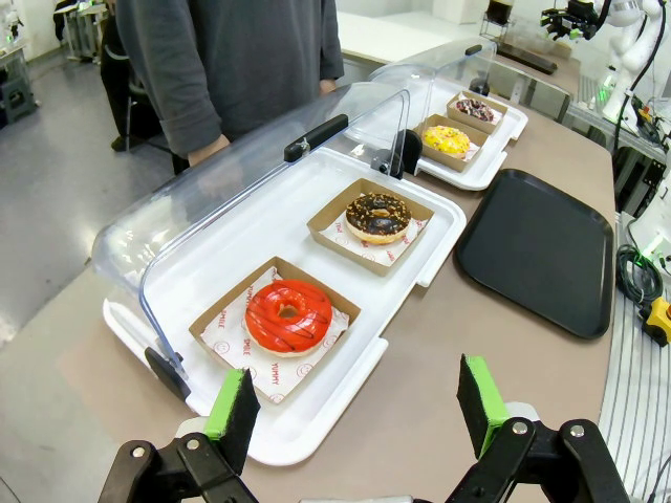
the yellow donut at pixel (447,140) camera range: 692 millimeters.
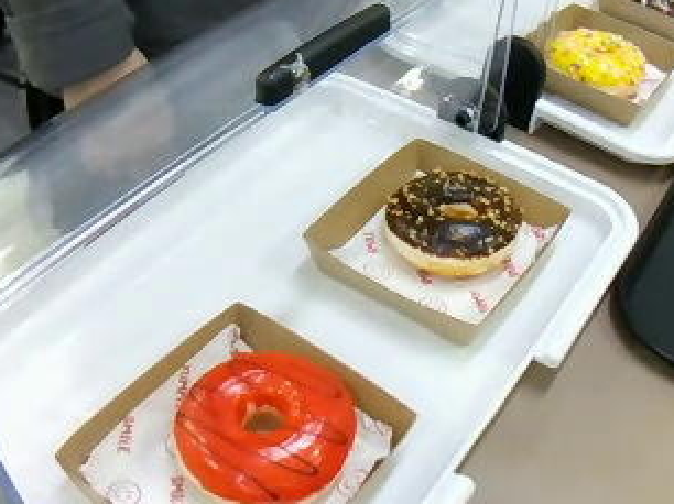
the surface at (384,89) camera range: 668 millimeters.
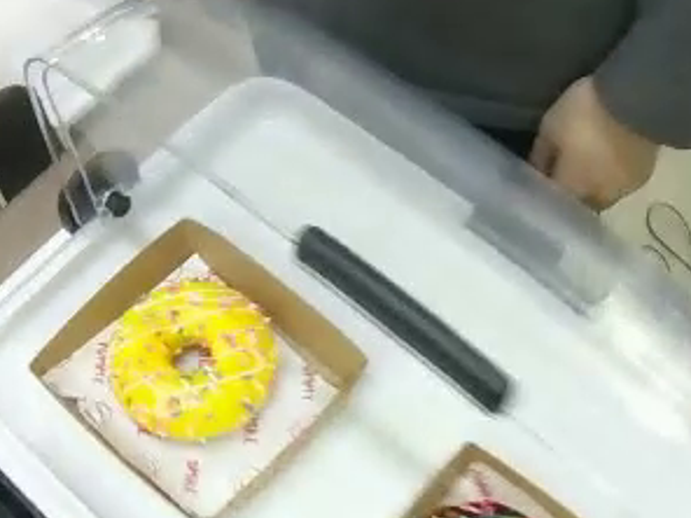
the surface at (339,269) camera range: 284 millimeters.
